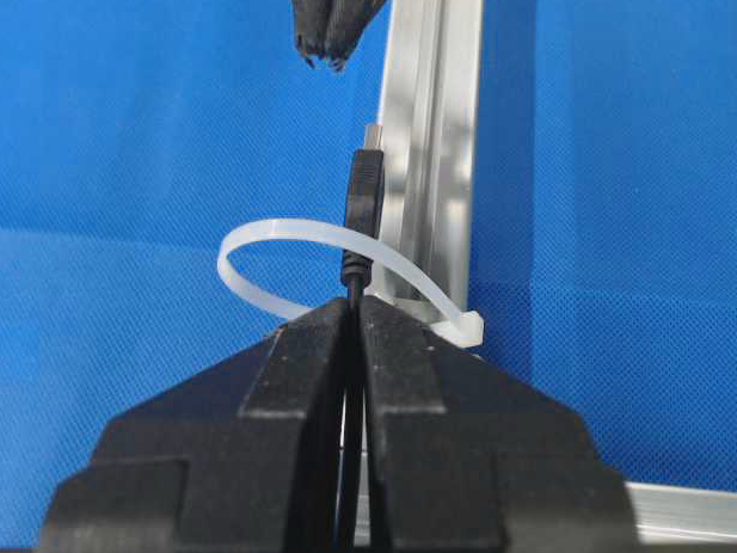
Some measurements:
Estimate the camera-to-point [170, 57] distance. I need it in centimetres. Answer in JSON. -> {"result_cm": 28}
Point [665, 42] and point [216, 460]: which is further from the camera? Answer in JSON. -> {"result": "point [665, 42]"}
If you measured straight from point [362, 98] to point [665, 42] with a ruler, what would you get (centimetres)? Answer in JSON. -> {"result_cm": 11}
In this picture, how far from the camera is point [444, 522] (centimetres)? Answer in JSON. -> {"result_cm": 7}
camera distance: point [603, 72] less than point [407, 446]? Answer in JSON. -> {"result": false}
